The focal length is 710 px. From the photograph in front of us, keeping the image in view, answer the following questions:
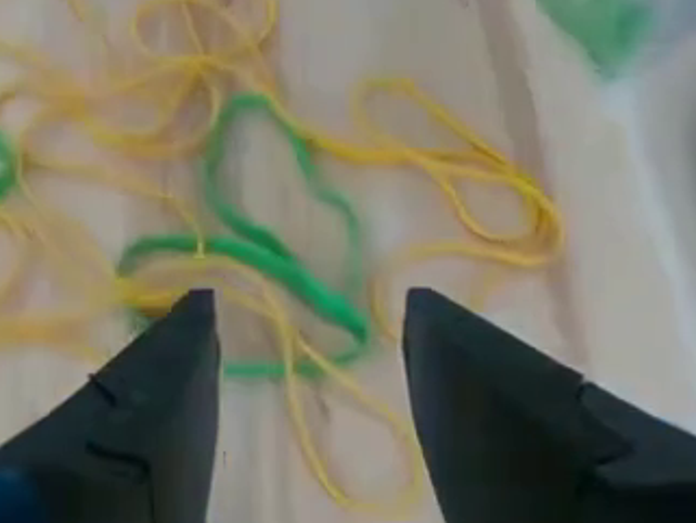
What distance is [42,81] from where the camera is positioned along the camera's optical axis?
0.691ft

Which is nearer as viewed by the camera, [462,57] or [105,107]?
[105,107]

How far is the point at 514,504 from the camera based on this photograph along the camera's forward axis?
0.254 feet

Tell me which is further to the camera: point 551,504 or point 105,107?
point 105,107

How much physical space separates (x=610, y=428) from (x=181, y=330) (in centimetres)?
4.9

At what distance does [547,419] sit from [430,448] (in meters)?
0.031

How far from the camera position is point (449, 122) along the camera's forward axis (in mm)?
248

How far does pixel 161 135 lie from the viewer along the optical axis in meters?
0.216

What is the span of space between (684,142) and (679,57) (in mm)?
39

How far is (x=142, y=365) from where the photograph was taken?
77mm

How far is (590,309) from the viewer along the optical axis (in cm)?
23.8

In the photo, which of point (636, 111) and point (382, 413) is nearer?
point (382, 413)

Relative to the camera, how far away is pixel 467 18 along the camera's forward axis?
26.7 cm

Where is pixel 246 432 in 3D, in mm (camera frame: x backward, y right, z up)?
(-194, -28, -46)

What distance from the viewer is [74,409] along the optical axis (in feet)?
0.220

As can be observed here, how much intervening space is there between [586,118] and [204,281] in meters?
0.152

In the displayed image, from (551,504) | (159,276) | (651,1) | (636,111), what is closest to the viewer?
(551,504)

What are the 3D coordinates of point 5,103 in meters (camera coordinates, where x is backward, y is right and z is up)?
(-0.205, -0.106, 0.049)

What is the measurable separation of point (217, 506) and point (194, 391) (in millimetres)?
120

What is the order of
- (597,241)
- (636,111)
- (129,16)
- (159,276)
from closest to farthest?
(159,276), (129,16), (597,241), (636,111)

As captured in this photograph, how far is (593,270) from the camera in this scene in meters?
0.243

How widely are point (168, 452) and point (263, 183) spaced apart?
6.36 inches

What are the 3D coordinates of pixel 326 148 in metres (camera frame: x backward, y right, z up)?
(-0.230, -0.008, 0.037)
